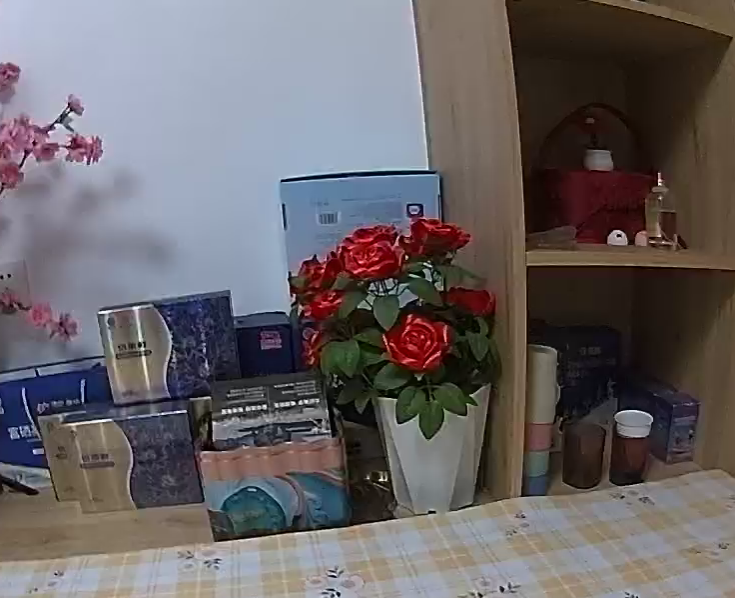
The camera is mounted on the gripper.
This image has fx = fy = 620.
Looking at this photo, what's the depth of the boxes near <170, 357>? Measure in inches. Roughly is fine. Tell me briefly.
The distance between the lens and the boxes near <170, 357> is 37 in.
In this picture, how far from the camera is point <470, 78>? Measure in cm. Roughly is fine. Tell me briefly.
The distance between the lens and point <470, 78> is 86 cm.
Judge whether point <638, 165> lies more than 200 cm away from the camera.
No
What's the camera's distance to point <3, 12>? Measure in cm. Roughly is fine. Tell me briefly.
The range from the camera to point <3, 12> is 96 cm.
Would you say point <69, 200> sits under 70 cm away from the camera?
No
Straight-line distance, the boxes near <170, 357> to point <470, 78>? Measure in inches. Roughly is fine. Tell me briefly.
The segment joining the boxes near <170, 357> and point <470, 78> has a length of 25 in.
